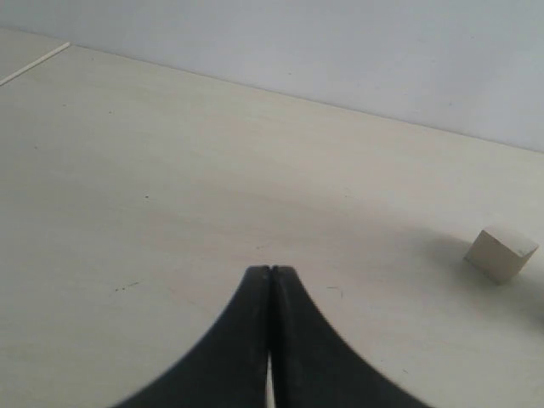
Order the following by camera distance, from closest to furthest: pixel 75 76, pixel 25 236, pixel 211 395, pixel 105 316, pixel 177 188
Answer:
pixel 211 395
pixel 105 316
pixel 25 236
pixel 177 188
pixel 75 76

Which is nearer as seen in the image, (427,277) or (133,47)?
(427,277)

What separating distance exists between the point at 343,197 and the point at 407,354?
19.2 centimetres

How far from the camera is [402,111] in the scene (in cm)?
66.2

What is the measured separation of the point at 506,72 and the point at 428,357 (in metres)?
0.456

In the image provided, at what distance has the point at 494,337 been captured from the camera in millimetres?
349

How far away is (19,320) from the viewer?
28.9 centimetres

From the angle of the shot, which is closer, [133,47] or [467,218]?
[467,218]

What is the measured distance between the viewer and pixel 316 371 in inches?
2.69

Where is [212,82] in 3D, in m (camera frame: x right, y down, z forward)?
(-0.093, -0.164, 0.664)

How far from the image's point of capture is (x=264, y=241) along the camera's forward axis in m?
0.393

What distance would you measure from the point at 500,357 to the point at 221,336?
0.336 meters

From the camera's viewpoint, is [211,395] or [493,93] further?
[493,93]

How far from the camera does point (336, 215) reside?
444 millimetres

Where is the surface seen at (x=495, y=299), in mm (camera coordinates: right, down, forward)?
(205, 104, 385)

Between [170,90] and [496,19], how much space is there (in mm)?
457

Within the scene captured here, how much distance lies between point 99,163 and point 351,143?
12.78 inches

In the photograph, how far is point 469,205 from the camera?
50.5 cm

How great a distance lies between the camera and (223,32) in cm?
63.4

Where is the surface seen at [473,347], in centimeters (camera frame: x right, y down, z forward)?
(16.2, 12.9, 33.7)

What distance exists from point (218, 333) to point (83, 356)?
24.2 centimetres

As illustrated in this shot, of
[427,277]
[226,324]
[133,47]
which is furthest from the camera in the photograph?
[133,47]

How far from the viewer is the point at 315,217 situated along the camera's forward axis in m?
0.435
